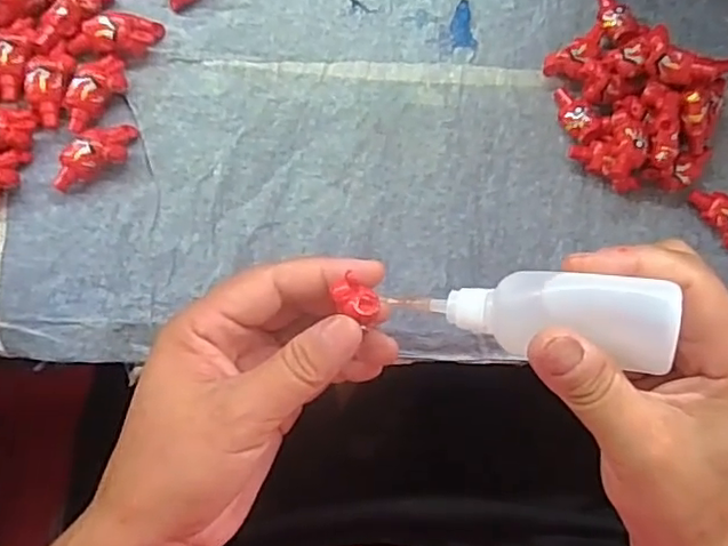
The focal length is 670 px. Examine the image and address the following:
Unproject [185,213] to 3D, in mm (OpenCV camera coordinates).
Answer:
(-83, -28, 332)

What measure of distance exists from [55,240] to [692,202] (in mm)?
307

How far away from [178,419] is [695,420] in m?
0.186

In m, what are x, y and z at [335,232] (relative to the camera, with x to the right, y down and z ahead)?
(-0.013, -0.020, 0.330)

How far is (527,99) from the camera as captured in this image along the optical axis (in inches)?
13.23

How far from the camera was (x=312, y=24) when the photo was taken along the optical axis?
343 millimetres

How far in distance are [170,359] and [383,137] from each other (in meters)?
0.146

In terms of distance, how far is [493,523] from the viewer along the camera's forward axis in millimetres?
438

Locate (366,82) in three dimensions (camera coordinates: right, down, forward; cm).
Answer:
(0.2, -9.5, 33.9)

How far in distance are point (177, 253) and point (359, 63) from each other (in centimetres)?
12.8

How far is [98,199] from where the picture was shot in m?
0.333

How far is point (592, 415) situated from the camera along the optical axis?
8.74 inches

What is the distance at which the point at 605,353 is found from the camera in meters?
0.221

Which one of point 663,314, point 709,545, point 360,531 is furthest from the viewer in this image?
point 360,531

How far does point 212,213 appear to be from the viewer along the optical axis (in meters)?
0.331

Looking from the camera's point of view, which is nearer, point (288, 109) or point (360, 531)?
point (288, 109)

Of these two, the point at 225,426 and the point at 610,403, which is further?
the point at 225,426

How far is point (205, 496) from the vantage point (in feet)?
0.832

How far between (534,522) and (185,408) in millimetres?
272

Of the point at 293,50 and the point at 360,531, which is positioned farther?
the point at 360,531

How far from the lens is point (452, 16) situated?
0.343m

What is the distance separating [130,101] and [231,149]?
5.2 cm

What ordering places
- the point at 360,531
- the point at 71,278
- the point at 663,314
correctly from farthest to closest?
the point at 360,531, the point at 71,278, the point at 663,314
